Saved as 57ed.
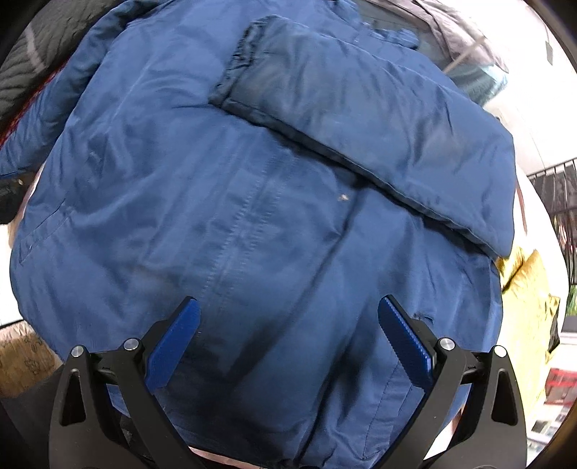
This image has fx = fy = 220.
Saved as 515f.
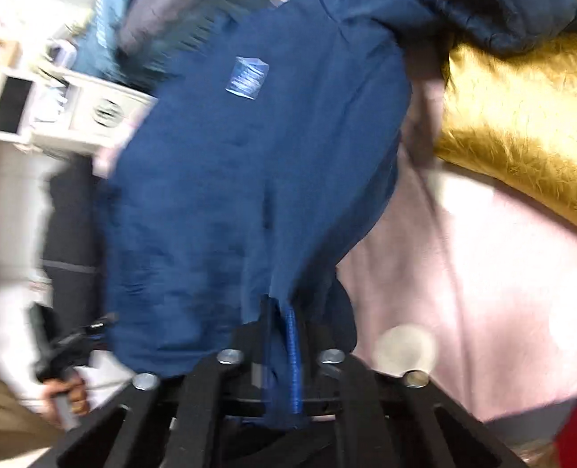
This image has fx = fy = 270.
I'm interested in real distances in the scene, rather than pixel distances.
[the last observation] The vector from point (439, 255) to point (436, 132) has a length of 0.120 meters.
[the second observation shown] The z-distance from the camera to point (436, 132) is 0.229 meters.
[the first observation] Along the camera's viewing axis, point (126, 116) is 0.164 meters out.
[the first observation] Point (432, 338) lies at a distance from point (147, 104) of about 0.288 meters.
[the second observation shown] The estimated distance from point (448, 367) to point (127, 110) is 1.475 meters.
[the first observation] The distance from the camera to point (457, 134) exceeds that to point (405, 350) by 0.125 meters.
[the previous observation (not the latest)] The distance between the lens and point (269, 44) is 0.200 meters.
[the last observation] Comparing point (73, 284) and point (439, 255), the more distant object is point (73, 284).
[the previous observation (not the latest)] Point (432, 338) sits 0.068 meters from the camera.
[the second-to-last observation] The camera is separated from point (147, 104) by 0.170 meters.
